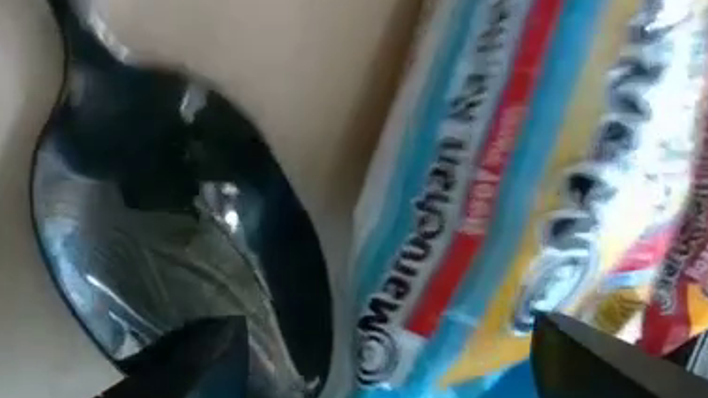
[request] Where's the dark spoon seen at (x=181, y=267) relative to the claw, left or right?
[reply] left
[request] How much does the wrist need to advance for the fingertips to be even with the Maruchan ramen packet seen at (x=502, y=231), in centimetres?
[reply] 1.1 centimetres
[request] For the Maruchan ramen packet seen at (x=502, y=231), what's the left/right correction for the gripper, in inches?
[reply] right by 0.7 inches
